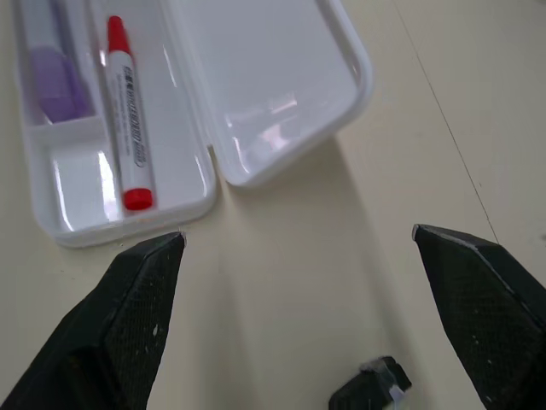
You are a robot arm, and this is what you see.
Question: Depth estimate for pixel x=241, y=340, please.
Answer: 6.8 in.

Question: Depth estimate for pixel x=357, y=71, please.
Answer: 5.3 in.

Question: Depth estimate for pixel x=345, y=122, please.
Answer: 5.7 in.

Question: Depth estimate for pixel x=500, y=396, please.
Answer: 2.6 in.

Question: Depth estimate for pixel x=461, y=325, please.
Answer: 3.1 in.

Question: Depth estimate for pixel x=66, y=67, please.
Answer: 7.1 in.

